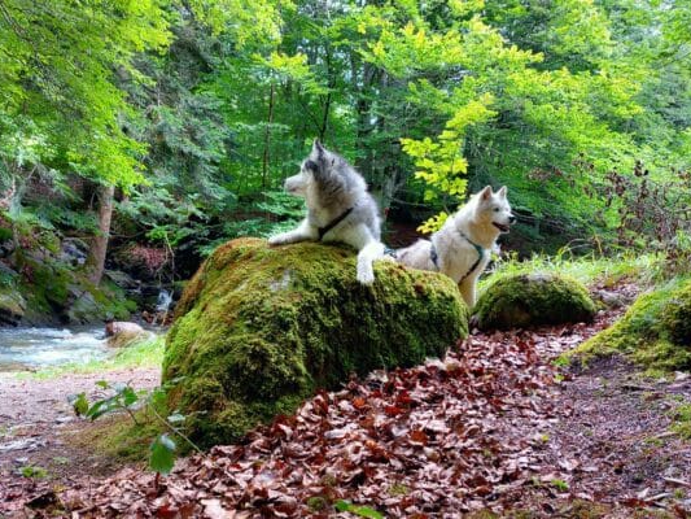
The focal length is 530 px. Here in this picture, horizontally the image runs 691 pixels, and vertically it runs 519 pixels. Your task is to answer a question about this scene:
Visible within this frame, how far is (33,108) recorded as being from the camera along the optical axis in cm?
763

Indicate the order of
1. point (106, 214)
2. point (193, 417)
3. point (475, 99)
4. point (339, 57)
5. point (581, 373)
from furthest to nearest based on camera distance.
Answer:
point (339, 57) → point (106, 214) → point (475, 99) → point (581, 373) → point (193, 417)

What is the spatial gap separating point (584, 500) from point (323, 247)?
304cm

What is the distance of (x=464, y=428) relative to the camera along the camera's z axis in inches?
140

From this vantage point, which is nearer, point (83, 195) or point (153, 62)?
point (153, 62)

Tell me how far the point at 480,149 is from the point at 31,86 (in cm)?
1428

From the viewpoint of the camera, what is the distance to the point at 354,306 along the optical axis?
4636 mm

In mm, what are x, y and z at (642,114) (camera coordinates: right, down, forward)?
(10715, -5232, 19907)

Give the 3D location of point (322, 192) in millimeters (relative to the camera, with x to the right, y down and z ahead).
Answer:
(-231, -650, 5183)

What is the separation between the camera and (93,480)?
323 cm

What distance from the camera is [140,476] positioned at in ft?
10.4

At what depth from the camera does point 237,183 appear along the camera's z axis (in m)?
20.8

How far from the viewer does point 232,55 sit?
20244 millimetres

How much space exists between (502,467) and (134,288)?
18727 mm

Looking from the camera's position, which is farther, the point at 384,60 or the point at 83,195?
the point at 83,195

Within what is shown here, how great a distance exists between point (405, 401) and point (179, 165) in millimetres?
14934

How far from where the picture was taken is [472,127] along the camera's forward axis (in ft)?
52.2

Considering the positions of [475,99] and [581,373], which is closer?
[581,373]

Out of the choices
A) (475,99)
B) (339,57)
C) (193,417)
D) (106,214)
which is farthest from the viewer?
(339,57)

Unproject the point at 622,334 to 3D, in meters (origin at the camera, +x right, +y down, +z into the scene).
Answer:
(2.47, 0.67, 4.89)

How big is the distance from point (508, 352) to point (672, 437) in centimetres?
255

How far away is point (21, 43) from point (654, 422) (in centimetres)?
798

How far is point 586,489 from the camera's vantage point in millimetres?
2713
